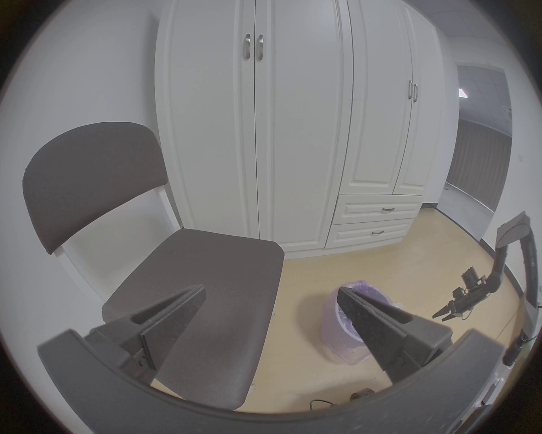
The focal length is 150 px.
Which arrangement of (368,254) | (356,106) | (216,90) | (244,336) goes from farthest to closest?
(368,254)
(356,106)
(216,90)
(244,336)

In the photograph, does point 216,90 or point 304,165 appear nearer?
point 216,90

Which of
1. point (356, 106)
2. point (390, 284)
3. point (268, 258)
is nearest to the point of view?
point (268, 258)

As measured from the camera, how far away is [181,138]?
0.478 m

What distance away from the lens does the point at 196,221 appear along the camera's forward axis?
68.7 cm

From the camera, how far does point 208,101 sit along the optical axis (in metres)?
0.425

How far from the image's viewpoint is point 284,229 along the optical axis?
2.542 ft

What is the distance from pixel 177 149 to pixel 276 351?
0.919 m

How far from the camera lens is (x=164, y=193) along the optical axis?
1.302 feet

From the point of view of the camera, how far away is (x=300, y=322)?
1.889 feet

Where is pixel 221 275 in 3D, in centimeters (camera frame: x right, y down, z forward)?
(-11.0, 13.0, 30.2)

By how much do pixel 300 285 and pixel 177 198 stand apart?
30.33 inches

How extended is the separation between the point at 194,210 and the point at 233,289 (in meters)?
0.510

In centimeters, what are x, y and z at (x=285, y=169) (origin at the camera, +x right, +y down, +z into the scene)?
(6.2, -20.5, 60.3)

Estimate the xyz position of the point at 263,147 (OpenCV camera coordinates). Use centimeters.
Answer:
(-2.8, -27.7, 54.5)

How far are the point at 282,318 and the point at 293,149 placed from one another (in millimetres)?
751

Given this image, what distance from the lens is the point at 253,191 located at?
0.641m

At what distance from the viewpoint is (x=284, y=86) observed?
424mm

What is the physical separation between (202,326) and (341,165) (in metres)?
0.744

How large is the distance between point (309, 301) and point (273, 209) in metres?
0.505

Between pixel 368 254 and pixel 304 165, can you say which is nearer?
pixel 304 165

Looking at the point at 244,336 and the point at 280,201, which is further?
the point at 280,201

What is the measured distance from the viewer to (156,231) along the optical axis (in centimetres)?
67.9
